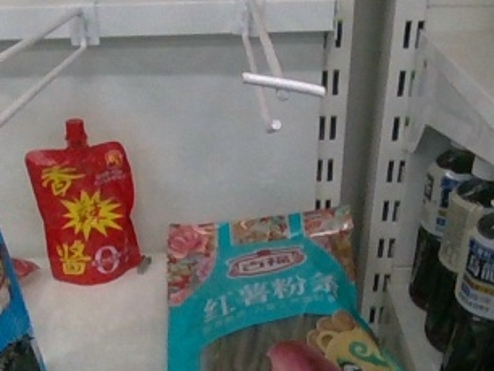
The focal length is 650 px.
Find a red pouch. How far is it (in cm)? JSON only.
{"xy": [83, 181], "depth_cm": 63.0}
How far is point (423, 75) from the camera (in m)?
0.62
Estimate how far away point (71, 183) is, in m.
0.63
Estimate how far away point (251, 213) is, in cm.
71.9
